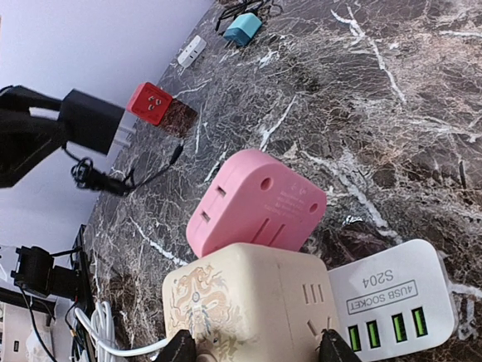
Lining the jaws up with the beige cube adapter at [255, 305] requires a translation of 0.001 metres left and 0.020 metres up.
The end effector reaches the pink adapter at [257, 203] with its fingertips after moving 0.001 metres left, 0.034 metres up and 0.046 metres forward.
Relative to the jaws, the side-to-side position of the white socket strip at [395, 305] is 0.059 metres right.
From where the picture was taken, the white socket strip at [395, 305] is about 0.108 metres away.
